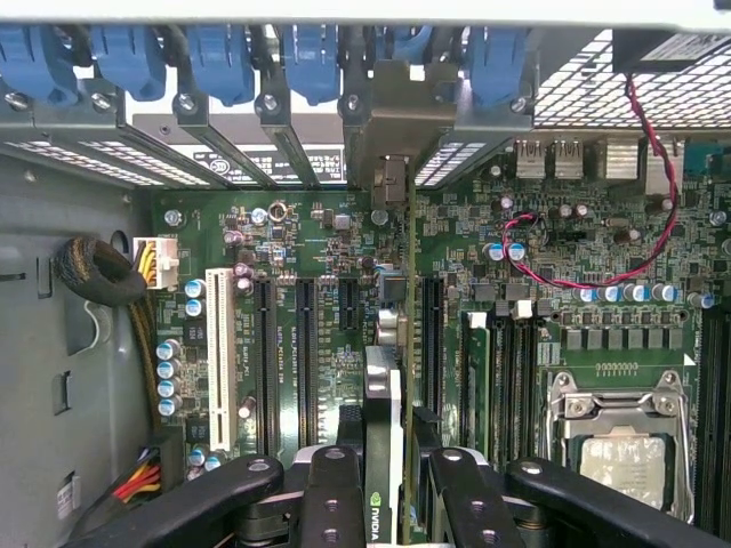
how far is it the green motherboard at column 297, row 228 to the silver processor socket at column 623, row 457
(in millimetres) About 198 mm.
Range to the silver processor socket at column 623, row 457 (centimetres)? About 22.3 cm.
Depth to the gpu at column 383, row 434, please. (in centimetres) About 13.0 cm.
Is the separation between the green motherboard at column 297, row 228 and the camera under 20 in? Yes.
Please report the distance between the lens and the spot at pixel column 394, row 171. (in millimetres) About 143 mm.
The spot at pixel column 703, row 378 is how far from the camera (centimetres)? About 22.8 cm.
